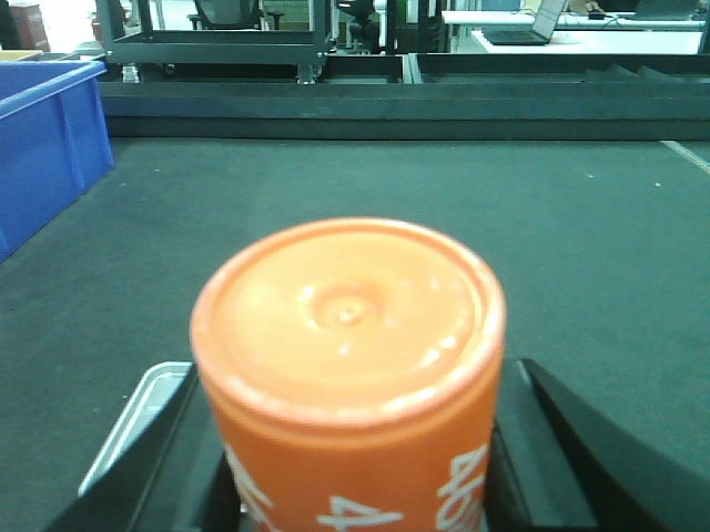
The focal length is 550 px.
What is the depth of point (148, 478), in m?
0.075
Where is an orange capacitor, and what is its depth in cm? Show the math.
Pixel: (350, 366)
Edge pixels: (200, 374), (500, 374)
Size in the image = 500 − 200 = 300 px
True size ≈ 4.1 cm
Distance = focal length × true size ÷ size in the image = 550 × 4.1 ÷ 300 = 7.5 cm
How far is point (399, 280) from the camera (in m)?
0.083
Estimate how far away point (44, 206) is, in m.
0.763
